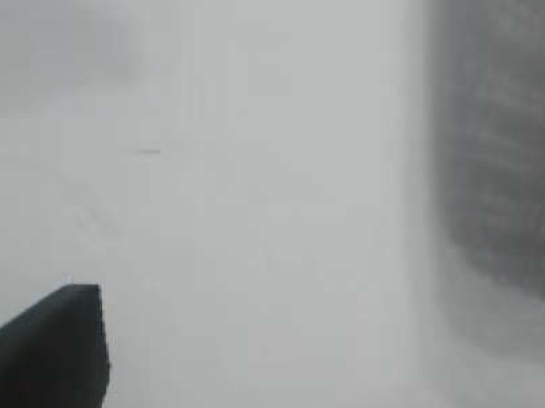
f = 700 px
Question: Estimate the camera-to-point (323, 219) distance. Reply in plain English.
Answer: The camera sees point (323, 219) at a depth of 11.7 in.

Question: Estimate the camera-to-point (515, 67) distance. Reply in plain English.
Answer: The camera sees point (515, 67) at a depth of 11.2 in.

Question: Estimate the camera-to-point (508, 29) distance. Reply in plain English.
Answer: The camera sees point (508, 29) at a depth of 11.0 in.

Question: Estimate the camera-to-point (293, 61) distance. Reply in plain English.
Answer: The camera sees point (293, 61) at a depth of 11.1 in.

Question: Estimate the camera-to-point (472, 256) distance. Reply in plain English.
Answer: The camera sees point (472, 256) at a depth of 11.9 in.

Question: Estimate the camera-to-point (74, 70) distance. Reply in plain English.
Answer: The camera sees point (74, 70) at a depth of 11.2 in.

